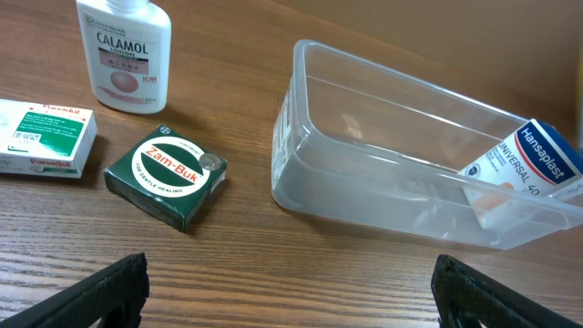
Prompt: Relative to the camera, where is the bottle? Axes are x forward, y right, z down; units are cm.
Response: (20.8, -11.8, -9.8)

